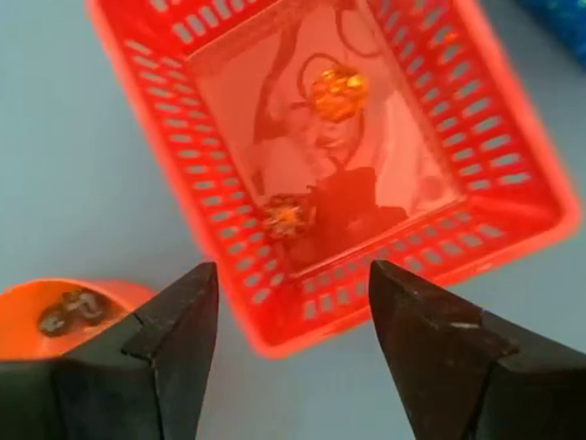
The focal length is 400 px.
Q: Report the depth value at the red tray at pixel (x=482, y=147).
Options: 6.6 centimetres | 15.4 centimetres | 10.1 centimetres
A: 15.4 centimetres
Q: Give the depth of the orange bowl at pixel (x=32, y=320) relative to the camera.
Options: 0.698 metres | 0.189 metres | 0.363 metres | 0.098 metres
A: 0.189 metres
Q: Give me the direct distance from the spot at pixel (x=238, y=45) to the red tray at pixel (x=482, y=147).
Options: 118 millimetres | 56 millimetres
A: 118 millimetres
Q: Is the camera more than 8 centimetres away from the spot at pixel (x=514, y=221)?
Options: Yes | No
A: Yes
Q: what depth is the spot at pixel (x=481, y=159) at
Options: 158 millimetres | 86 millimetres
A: 158 millimetres
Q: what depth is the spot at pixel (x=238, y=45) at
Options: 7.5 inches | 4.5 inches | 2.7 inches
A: 7.5 inches
